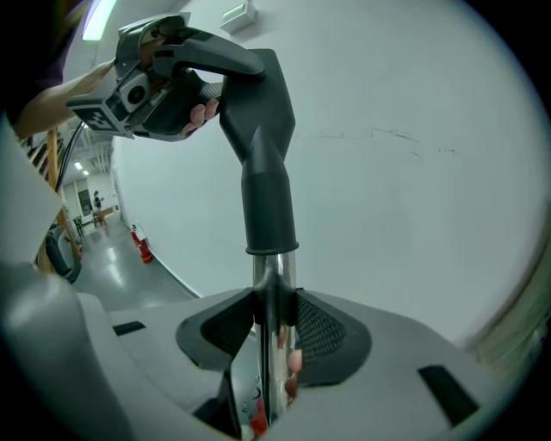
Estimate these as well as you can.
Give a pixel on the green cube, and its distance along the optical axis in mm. no green cube in this image
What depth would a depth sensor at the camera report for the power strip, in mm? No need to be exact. no power strip in this image
Any chrome vacuum wand in view? Write 1 for yes and 0 for no. 1
i need the depth for point (265, 206)
(Unit: mm) No need to be exact. around 93 millimetres
